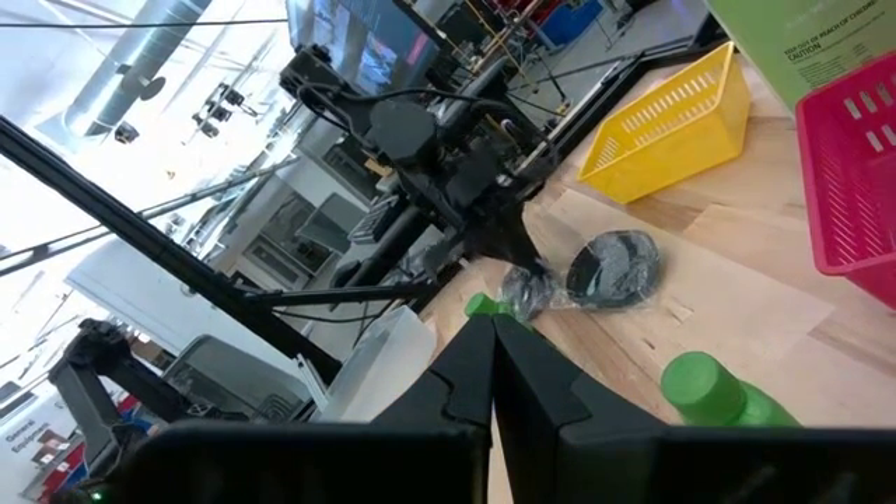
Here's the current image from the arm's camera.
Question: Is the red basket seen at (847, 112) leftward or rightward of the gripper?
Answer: Right

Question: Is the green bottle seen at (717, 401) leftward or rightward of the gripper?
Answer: Right

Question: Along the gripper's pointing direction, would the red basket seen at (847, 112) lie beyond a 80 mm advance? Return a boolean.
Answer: True

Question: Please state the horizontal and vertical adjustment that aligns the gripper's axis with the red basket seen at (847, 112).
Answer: 22.9 cm right and 4.1 cm up

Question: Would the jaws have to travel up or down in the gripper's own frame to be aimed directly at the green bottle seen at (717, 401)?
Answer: Down

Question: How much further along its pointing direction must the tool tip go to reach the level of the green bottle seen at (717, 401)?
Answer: Approximately 3.0 cm

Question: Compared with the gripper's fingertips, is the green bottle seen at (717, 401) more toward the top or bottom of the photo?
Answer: Bottom

